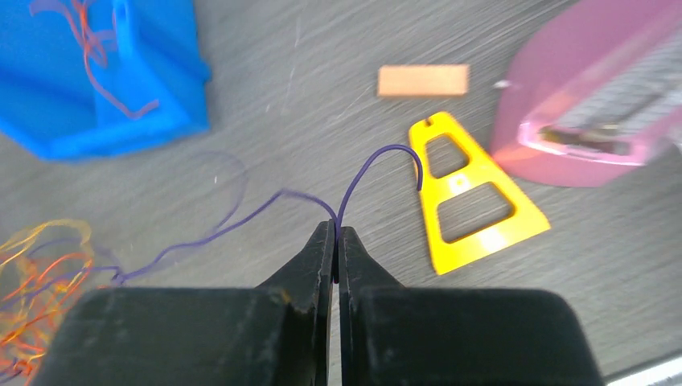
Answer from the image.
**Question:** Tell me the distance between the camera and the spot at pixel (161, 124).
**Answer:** 29.7 centimetres.

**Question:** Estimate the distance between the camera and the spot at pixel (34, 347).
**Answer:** 36.7 centimetres.

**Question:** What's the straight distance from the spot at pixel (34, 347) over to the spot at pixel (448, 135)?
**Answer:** 47.6 centimetres.

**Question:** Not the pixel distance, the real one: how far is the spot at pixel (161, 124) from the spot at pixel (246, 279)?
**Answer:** 15.9 centimetres.

